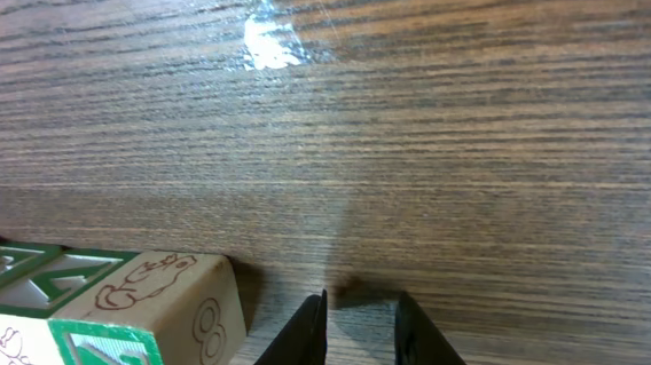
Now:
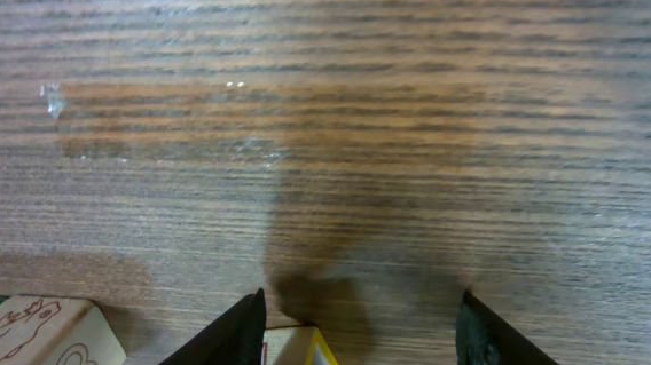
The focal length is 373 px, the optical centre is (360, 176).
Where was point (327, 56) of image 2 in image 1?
out of view
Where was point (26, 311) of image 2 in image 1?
[162, 262]
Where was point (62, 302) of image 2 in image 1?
[197, 256]
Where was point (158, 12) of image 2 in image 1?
out of view
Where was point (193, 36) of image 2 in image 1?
out of view
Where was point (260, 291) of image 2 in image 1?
on the gripper
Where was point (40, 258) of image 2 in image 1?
[186, 200]
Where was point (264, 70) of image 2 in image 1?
out of view
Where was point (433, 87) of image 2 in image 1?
out of view
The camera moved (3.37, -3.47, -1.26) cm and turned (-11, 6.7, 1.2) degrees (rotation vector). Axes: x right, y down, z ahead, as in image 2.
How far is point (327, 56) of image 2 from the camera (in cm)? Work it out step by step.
Same point in image 1: out of view, so can't triangulate
Estimated depth ≈ 6.8 cm
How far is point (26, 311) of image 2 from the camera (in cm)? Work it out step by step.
Same point in image 1: (162, 262)
Lens distortion: small
Corrected for the turn = (162, 262) rotated by (11, -6.7, -1.2) degrees = (110, 197)
Shift in y = 197 - 311 = -114 px
Pixels from centre = 197 - 176 = 21 px
Depth = (focal length × move down - pixels from centre × move ahead) / shift = (373 × (-3.47) - 21 × (-1.26)) / (-114) = (-1294.31 - (-26.46)) / (-114) = -1267.85 / (-114) = 11.1 cm
